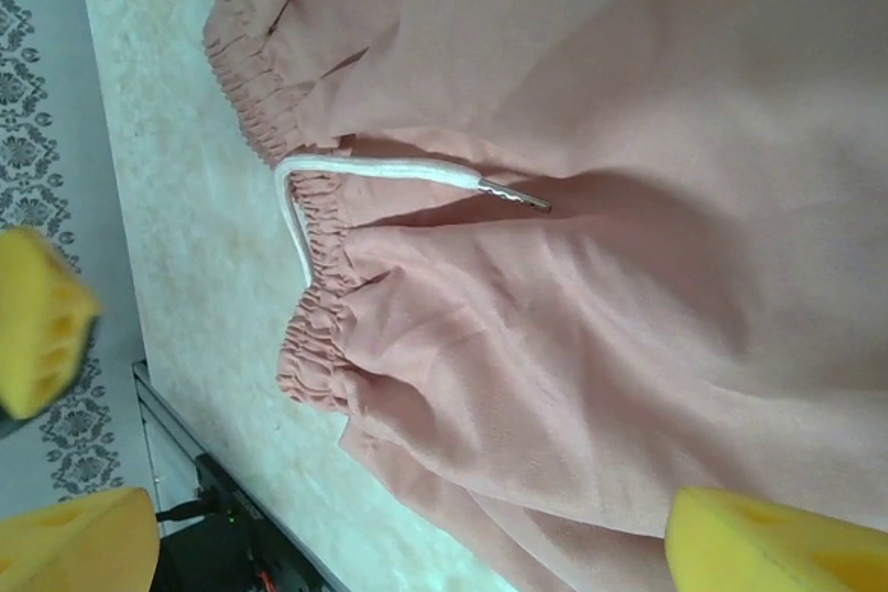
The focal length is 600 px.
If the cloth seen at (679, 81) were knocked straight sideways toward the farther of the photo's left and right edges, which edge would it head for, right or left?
left

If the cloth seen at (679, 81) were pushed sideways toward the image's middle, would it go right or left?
left

